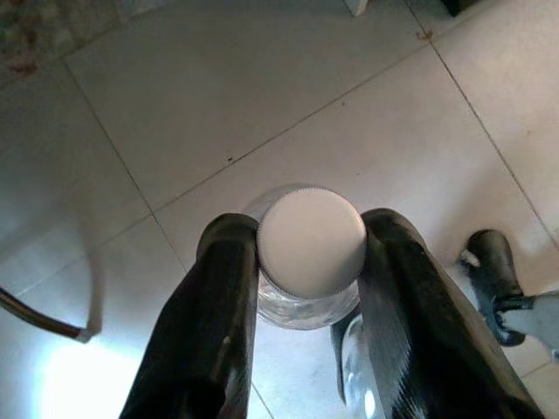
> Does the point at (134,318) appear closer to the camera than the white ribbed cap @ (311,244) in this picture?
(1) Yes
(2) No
2
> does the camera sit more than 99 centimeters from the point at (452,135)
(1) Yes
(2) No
2
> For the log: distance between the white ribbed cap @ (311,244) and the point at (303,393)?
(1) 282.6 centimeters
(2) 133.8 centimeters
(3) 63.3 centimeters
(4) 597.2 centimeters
3
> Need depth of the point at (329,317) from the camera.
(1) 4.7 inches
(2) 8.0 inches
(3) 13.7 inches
1
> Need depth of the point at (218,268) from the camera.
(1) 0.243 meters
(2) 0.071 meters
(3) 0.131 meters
2
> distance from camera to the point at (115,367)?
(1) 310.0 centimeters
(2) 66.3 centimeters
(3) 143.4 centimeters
2
